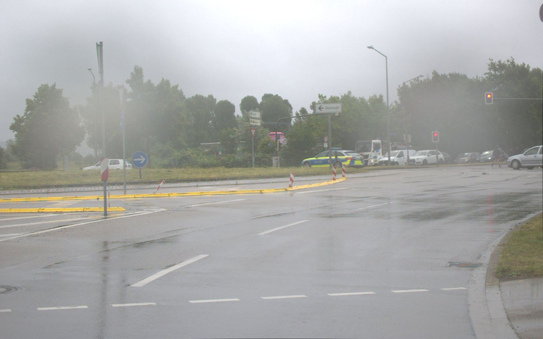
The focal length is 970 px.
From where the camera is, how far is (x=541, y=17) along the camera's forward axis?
8.67 meters

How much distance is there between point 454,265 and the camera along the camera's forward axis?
41.1 feet

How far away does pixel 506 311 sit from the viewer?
897cm

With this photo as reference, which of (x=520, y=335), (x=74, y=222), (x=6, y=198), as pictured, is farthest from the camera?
(x=6, y=198)

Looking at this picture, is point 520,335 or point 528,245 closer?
point 520,335

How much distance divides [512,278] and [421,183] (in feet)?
72.8

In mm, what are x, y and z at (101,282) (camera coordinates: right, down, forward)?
(-3624, 2506, 20946)

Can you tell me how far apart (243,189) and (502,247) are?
17131 mm

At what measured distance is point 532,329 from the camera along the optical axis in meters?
8.23

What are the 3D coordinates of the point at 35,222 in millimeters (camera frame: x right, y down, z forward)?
(-4532, 1091, 18730)

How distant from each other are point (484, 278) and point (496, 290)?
777mm

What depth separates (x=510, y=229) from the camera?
56.5ft

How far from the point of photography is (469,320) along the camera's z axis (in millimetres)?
8540

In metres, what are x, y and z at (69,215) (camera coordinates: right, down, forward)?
(-4.29, 1.07, 20.80)

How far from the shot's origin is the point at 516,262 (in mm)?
11668

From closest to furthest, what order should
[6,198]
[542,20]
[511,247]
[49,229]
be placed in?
[542,20] < [511,247] < [49,229] < [6,198]

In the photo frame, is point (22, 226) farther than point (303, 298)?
Yes

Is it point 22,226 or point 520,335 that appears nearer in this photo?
point 520,335

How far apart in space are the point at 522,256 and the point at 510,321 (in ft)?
12.9

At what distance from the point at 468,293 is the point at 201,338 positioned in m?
3.62

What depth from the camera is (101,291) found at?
68.0 feet

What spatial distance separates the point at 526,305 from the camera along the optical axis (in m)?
9.32

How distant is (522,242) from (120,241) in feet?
32.5
